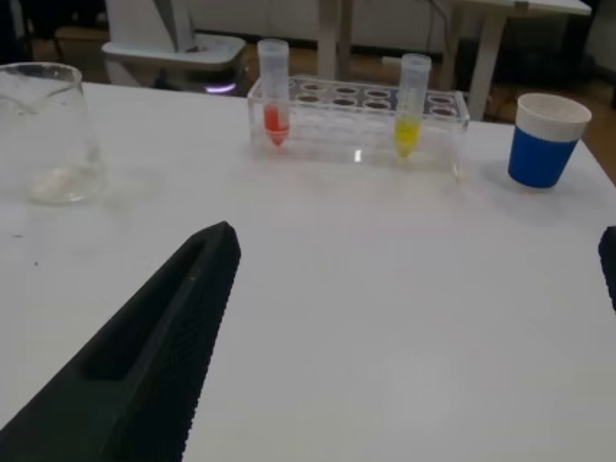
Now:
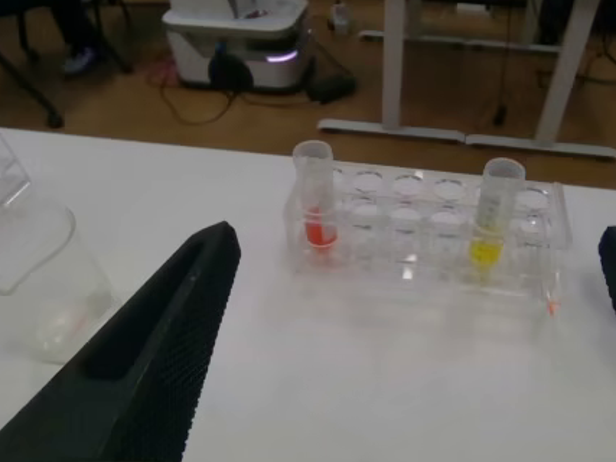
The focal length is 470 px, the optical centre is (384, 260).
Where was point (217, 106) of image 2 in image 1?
hidden
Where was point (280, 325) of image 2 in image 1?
[244, 187]
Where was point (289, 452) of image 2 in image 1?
[257, 252]
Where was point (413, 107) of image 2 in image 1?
hidden
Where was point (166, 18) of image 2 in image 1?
[105, 48]
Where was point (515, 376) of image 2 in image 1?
[433, 214]
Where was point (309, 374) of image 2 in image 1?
[270, 212]
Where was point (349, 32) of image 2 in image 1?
hidden
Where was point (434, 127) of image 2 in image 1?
hidden
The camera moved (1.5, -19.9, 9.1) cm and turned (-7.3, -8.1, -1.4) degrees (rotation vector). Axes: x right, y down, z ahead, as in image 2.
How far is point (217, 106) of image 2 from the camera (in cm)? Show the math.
In image 1: hidden, so can't triangulate
Depth ≈ 202.2 cm
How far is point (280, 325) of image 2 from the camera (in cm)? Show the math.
In image 1: (244, 187)
Lens distortion: small
Corrected for the turn = (244, 187) rotated by (7.3, 8.1, 1.4) degrees = (314, 125)
Parallax in y = 125 - 325 = -200 px
Pixels from centre = 125 - 260 = -135 px
Depth = (focal length · move down - pixels from centre · move ahead) / parallax = (470 · (-19.9) - (-135) · 9.1) / (-200) = (-9353 - (-1228.5)) / (-200) = -8124.5 / (-200) = 40.6 cm
